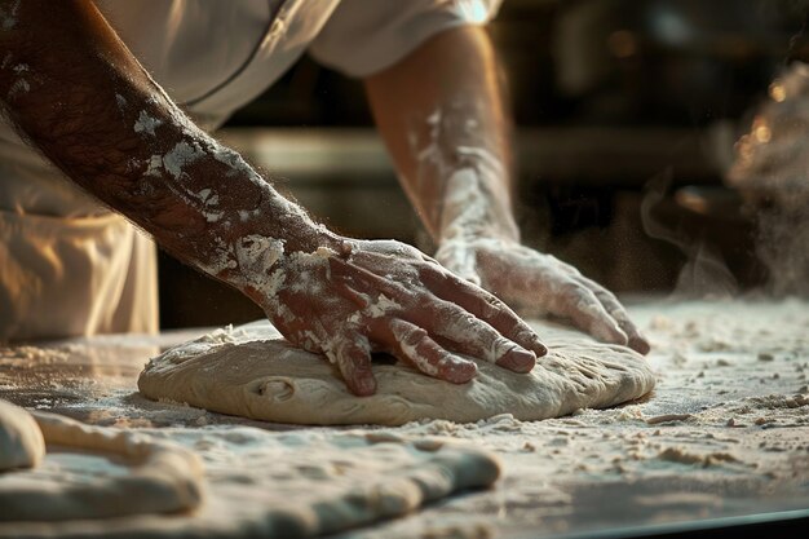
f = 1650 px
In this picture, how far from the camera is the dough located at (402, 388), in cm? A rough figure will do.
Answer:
Roughly 100 cm from the viewpoint.
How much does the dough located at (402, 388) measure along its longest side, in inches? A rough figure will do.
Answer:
close to 13 in
